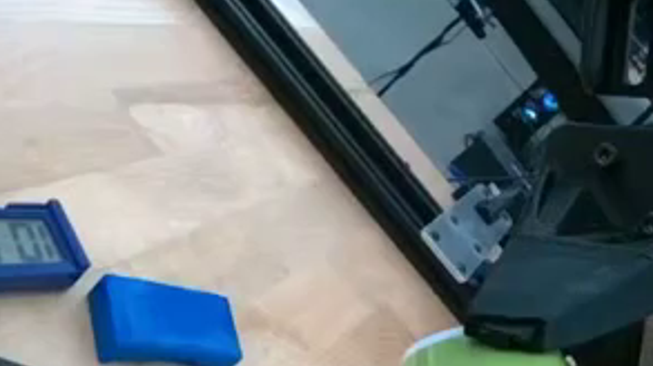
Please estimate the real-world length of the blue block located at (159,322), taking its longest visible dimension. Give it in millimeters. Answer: 61 millimetres
